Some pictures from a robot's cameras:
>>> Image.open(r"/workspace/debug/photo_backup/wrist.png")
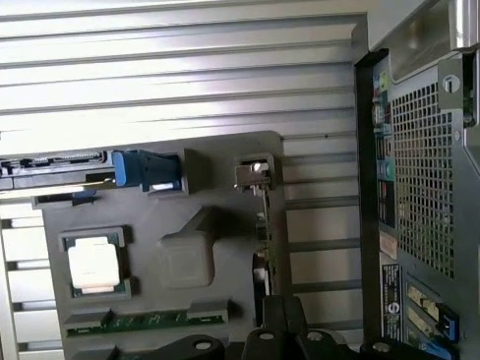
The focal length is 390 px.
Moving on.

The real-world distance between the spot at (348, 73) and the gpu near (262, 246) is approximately 17.7 centimeters.
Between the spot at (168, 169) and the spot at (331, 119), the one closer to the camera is the spot at (168, 169).
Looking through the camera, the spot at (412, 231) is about 26.1 centimeters away.
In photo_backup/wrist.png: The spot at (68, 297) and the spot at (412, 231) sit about 29.0 centimeters from each other.
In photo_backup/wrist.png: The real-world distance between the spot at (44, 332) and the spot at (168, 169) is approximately 22.1 centimeters.
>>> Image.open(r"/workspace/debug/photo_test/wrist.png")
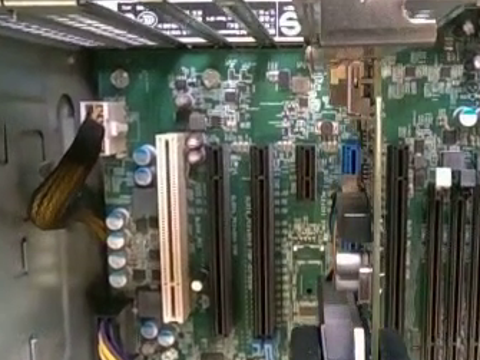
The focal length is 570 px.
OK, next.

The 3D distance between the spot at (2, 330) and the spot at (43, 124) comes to 8.1 centimeters.
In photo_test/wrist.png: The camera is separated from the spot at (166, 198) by 25.5 centimeters.
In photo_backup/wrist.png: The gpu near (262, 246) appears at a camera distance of 27.6 centimeters.
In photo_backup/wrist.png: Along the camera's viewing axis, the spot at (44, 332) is 36.4 centimeters out.
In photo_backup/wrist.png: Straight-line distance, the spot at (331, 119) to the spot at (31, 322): 33.8 centimeters.
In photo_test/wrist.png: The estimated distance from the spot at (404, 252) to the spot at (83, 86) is 16.4 centimeters.
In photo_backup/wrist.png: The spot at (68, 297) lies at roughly 33.9 centimeters from the camera.
